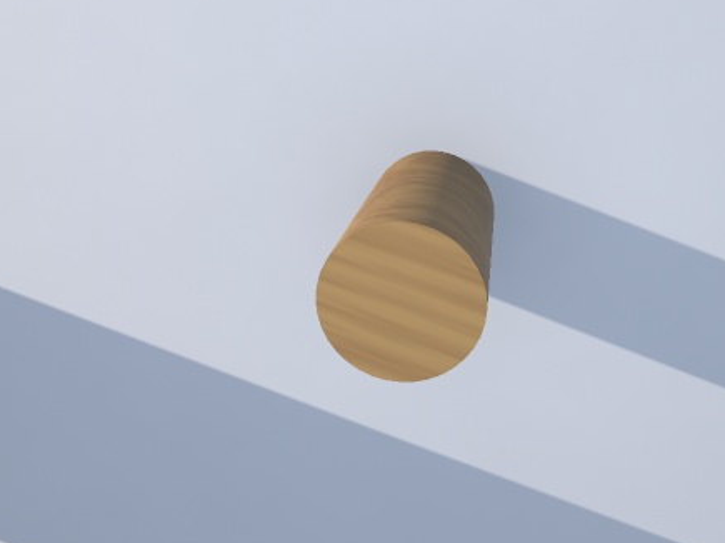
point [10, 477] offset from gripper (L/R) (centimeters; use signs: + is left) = 13.4
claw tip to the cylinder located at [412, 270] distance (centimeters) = 7.5
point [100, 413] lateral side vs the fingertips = left
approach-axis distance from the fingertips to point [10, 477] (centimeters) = 14.9
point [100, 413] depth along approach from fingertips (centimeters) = 14.8
